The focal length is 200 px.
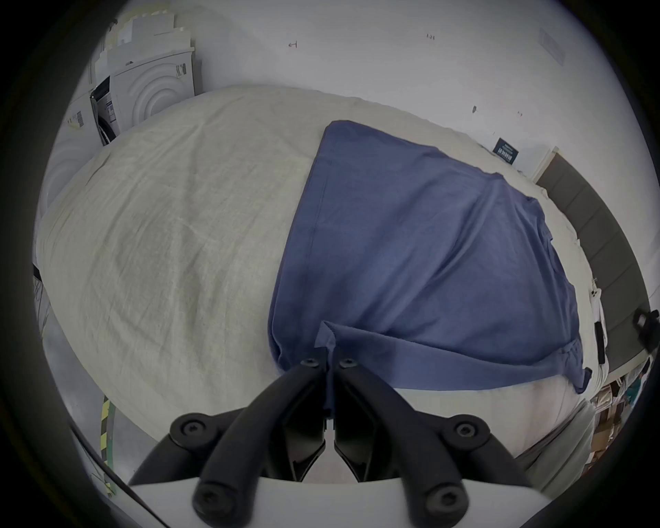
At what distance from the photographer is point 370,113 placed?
0.478 m

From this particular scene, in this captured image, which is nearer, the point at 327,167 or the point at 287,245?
the point at 287,245

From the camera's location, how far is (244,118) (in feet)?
1.099

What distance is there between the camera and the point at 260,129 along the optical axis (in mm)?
300

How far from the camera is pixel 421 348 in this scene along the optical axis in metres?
0.128

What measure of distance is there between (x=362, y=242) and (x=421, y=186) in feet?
0.551

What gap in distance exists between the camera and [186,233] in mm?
160

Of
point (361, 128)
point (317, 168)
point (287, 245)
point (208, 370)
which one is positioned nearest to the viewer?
point (208, 370)

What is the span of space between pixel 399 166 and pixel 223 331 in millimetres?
325

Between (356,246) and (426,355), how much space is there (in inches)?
4.45

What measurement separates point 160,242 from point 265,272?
4.93 inches

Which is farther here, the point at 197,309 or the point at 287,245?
the point at 287,245

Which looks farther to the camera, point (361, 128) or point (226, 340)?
point (361, 128)

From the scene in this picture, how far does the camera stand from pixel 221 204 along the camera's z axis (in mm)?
187

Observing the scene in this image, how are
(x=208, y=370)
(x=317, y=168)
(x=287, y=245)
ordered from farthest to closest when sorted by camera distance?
(x=317, y=168) > (x=287, y=245) > (x=208, y=370)

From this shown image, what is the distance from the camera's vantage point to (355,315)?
14.5 cm

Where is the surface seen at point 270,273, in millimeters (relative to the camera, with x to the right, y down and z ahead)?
(-49, 7, 154)

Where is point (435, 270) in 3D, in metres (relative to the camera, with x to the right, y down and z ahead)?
(0.108, 0.006, 0.182)

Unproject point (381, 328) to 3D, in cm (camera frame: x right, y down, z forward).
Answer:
(3.9, 4.9, 14.3)

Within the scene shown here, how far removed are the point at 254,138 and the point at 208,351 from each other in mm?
328

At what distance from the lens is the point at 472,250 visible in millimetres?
213

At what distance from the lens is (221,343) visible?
11.9 cm

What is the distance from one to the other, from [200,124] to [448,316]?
0.580m
